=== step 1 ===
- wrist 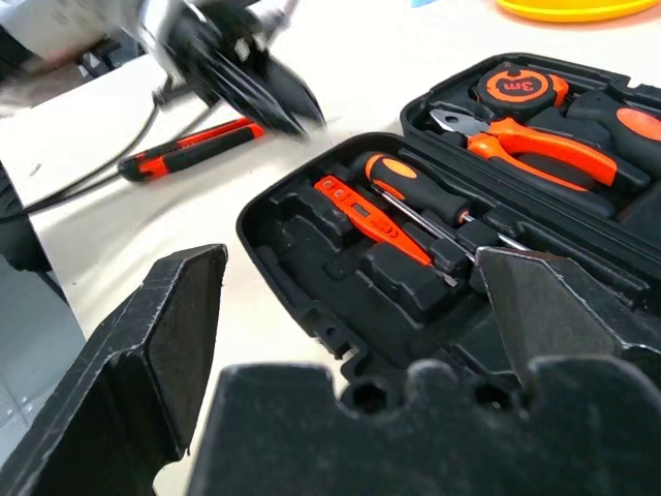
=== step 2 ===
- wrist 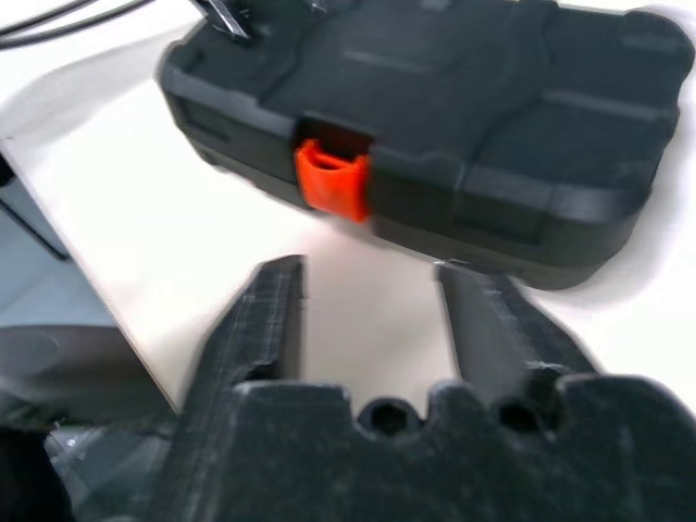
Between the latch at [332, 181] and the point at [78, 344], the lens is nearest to the latch at [332, 181].
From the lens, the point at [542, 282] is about 16.5 centimeters away.
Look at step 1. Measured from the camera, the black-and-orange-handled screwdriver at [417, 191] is 26.4 centimeters away.
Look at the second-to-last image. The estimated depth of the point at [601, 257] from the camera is 20.8 centimeters.
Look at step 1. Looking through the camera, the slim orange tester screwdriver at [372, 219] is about 25.6 centimeters away.
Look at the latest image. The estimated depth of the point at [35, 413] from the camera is 36.6 centimeters.
